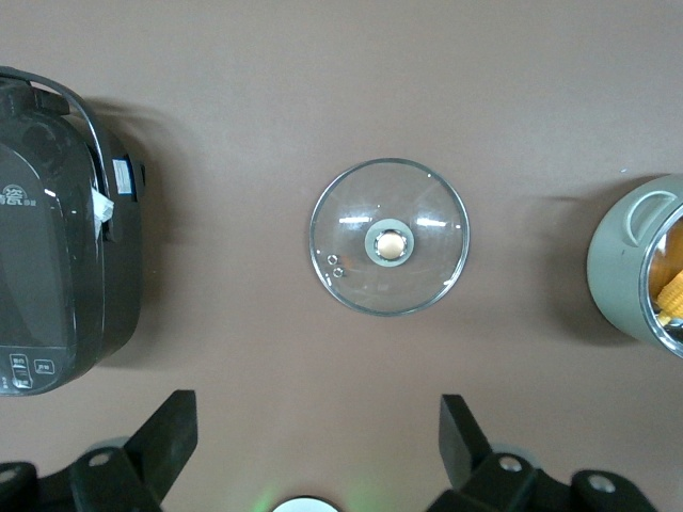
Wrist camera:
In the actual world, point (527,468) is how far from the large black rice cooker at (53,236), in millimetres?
505
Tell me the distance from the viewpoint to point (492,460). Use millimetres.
106
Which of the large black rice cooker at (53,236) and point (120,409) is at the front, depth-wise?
large black rice cooker at (53,236)
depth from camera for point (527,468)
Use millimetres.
103
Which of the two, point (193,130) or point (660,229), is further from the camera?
point (193,130)
